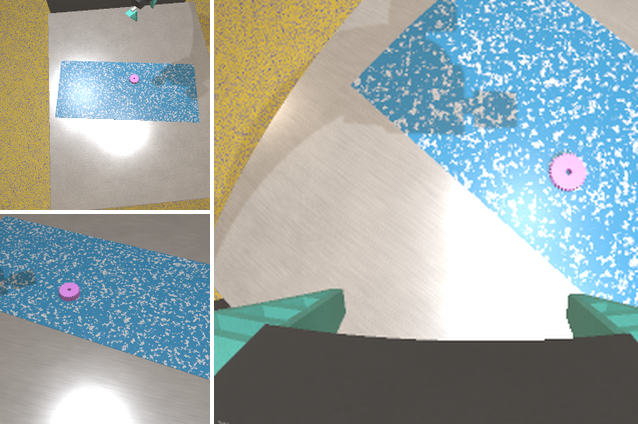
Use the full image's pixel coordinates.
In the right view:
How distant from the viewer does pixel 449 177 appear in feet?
1.28

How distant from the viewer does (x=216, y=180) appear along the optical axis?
143.3cm

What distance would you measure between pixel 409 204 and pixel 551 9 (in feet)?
1.01

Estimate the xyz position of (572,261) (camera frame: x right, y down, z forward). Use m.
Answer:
(0.159, 0.055, 0.356)

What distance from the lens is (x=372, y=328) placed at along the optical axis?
0.40 meters

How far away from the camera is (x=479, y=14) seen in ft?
1.29

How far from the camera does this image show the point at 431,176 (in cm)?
39.6

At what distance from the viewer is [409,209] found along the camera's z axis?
0.40 metres

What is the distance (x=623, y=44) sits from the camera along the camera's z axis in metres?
0.35

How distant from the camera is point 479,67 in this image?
0.39 m

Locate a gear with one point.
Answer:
[572,167]

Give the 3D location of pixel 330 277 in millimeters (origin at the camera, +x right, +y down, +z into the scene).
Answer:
(-120, 81, 418)

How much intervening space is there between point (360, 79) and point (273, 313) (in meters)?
0.39
